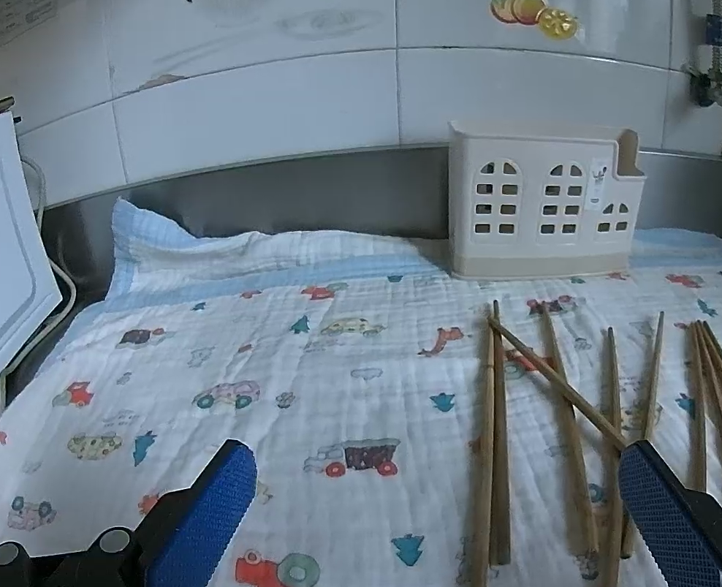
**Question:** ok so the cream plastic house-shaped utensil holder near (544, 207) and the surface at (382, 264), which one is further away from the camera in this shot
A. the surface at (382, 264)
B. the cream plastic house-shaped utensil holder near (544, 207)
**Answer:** A

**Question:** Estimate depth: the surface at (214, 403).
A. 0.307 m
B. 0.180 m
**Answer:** A

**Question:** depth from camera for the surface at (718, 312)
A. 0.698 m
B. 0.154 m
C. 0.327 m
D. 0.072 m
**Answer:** C

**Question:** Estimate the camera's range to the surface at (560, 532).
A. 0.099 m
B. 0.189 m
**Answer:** B

